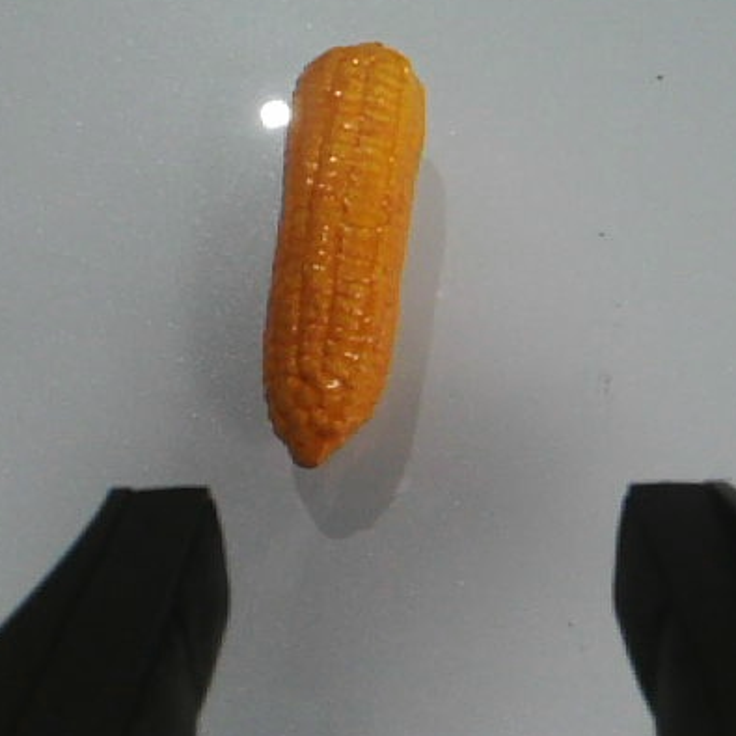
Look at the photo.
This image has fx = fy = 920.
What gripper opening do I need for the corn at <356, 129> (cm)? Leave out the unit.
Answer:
3.9
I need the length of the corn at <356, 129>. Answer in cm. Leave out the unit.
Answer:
13.4
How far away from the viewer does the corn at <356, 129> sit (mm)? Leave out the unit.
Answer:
279
